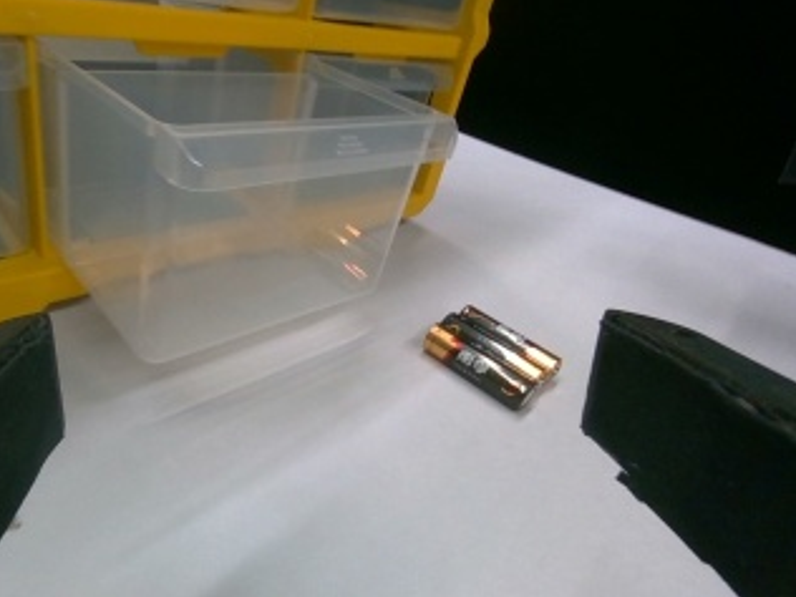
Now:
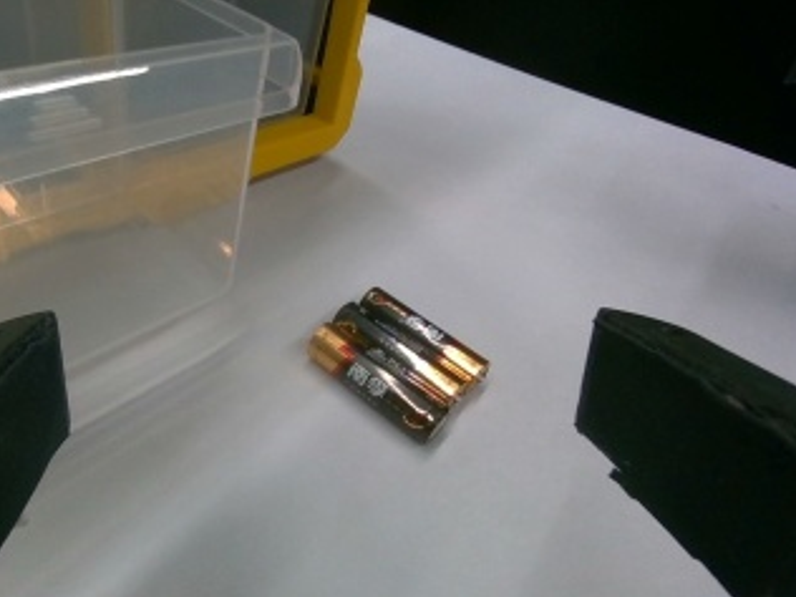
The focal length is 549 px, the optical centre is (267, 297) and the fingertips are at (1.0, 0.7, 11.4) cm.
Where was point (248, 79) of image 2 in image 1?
[414, 140]
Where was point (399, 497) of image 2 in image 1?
[502, 440]
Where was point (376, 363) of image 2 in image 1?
[478, 351]
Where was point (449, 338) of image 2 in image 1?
[529, 342]
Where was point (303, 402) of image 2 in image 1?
[422, 377]
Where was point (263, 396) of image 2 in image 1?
[393, 370]
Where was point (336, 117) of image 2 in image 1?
[424, 190]
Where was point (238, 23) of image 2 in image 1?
[410, 108]
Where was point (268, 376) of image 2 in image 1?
[394, 359]
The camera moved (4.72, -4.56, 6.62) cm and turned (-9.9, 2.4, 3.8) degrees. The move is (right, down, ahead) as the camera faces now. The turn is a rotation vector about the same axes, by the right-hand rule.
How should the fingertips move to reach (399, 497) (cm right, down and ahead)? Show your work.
Match in image 1: (502, 440)
Lens distortion: small
Without the rotation = (502, 440) rotated by (9.9, -2.4, -3.8) degrees = (475, 326)
Parallax in y = 326 - 497 = -171 px
Pixels from centre = 326 - 297 = 29 px
Depth = (focal length * move down - pixels from centre * move ahead) / parallax = (549 * (-4.56) - 29 * 6.62) / (-171) = (-2503.44 - 191.98) / (-171) = -2695.42 / (-171) = 15.8 cm
Right of the camera = (x - centre x) * depth / focal length = (399 - 267) * 15.8 / 549 = 3.8 cm
Down from the camera = (y - centre y) * depth / focal length = (497 - 297) * 15.8 / 549 = 5.8 cm
Offset = (right, down, depth) - fingertips = (3.8, 5.8, 15.8) - (1.0, 0.7, 11.4) = (2.8, 5.1, 4.4) cm
Between the fingers? no
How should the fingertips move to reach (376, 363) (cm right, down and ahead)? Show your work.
Match in image 1: (478, 351)
Lens distortion: small
Without the rotation = (478, 351) rotated by (9.9, -2.4, -3.8) degrees = (452, 243)
Parallax in y = 243 - 363 = -120 px
Pixels from centre = 243 - 297 = -54 px
Depth = (focal length * move down - pixels from centre * move ahead) / parallax = (549 * (-4.56) - (-54) * 6.62) / (-120) = (-2503.44 - (-357.48)) / (-120) = -2145.96 / (-120) = 17.9 cm
Right of the camera = (x - centre x) * depth / focal length = (376 - 267) * 17.9 / 549 = 3.6 cm
Down from the camera = (y - centre y) * depth / focal length = (363 - 297) * 17.9 / 549 = 2.2 cm
Offset = (right, down, depth) - fingertips = (3.6, 2.2, 17.9) - (1.0, 0.7, 11.4) = (2.6, 1.5, 6.5) cm
Between the fingers? no
